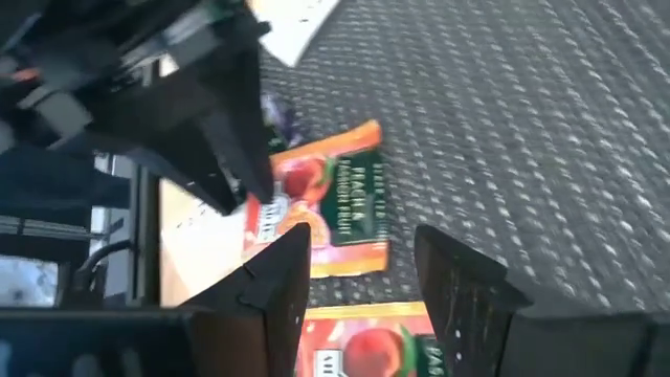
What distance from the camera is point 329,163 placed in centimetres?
16.4

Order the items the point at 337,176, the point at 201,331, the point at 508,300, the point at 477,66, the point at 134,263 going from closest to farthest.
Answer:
the point at 201,331 < the point at 508,300 < the point at 477,66 < the point at 337,176 < the point at 134,263

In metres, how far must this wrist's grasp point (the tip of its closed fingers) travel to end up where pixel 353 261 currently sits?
0.037

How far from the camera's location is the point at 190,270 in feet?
0.656

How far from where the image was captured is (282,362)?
2.81 inches

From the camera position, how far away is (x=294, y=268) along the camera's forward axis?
0.077 meters

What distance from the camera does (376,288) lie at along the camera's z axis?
135mm

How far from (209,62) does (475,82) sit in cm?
10.7

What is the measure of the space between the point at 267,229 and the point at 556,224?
12.3cm

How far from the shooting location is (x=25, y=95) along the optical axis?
0.136 metres

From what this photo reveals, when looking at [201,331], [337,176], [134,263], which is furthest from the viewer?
[134,263]

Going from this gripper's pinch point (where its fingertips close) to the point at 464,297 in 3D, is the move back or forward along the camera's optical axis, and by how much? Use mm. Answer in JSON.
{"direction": "back", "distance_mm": 34}

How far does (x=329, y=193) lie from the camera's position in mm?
160

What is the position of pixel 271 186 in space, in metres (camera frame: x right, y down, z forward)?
(-0.032, -0.001, 0.174)

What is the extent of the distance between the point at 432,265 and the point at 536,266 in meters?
0.043

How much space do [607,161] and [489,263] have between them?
64mm

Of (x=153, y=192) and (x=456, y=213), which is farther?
(x=153, y=192)

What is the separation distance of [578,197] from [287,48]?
0.168m

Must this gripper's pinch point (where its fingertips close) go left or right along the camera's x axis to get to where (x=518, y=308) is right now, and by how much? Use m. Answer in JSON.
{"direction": "right", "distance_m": 0.022}

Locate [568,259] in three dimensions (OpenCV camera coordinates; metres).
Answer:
(0.073, 0.022, 0.105)

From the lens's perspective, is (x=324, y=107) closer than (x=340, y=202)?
No

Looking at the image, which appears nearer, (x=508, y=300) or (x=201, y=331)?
(x=201, y=331)

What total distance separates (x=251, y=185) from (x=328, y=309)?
2.74 inches

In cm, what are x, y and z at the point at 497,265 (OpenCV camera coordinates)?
(3.7, 1.7, 7.7)

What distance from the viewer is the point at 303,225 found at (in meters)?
0.102

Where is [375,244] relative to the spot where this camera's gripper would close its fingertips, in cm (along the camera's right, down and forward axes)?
(0.6, 0.5, 3.2)

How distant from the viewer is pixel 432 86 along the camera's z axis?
0.148 m
